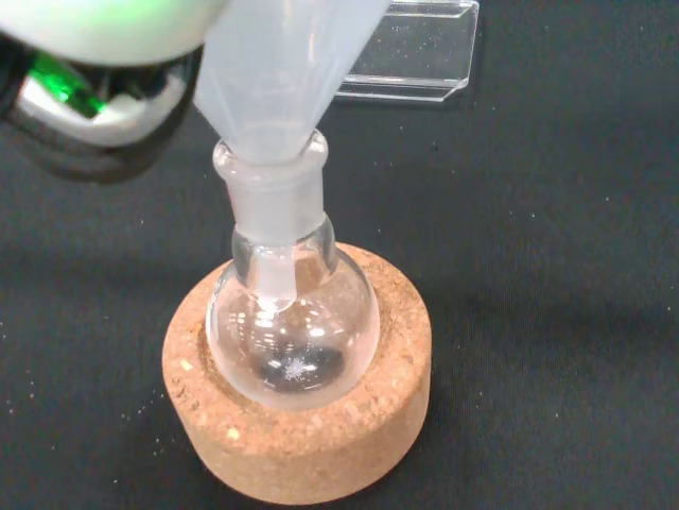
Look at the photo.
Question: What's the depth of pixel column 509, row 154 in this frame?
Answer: Approximately 295 millimeters.

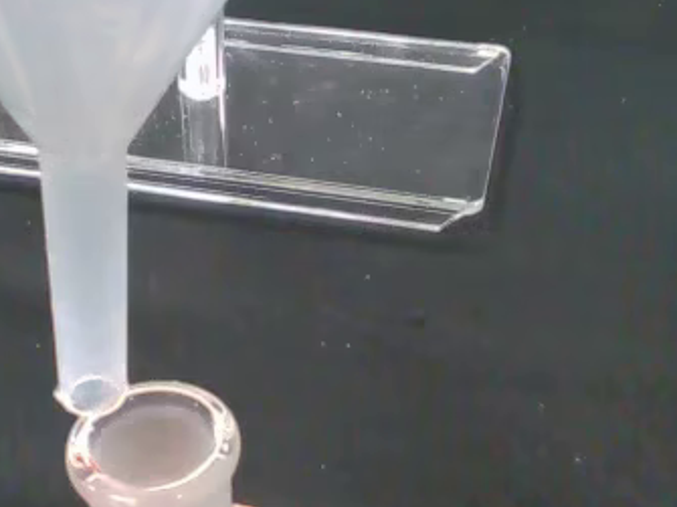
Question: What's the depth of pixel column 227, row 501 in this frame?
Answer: Approximately 202 millimeters.

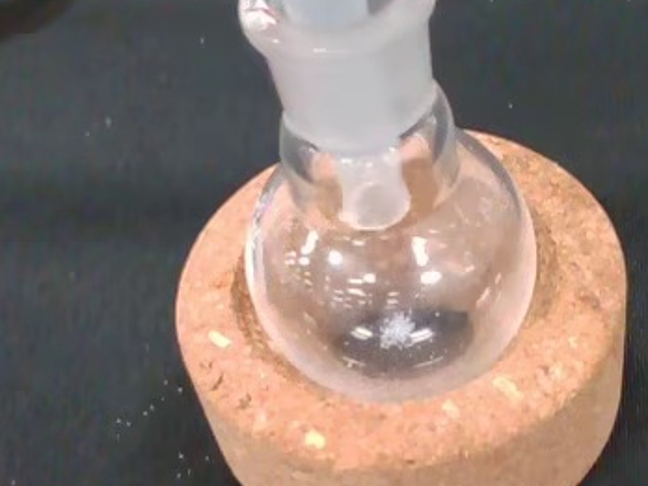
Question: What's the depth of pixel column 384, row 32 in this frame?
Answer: Approximately 153 millimeters.

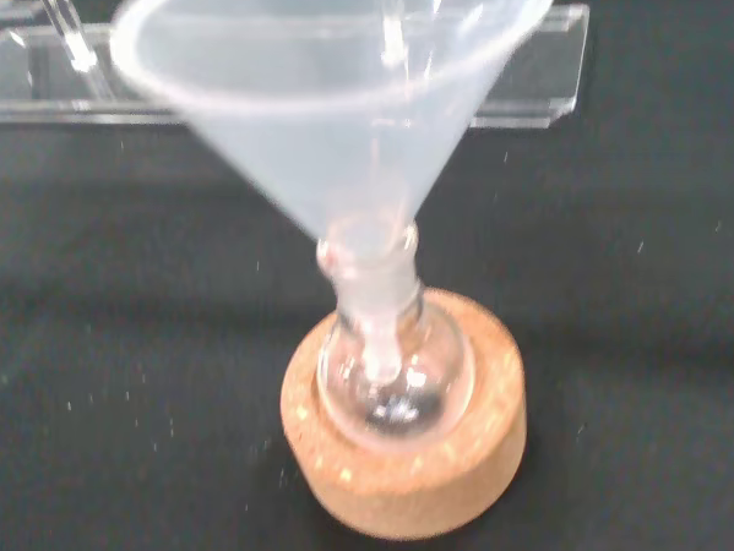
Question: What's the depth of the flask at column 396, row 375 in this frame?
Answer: Approximately 224 millimeters.

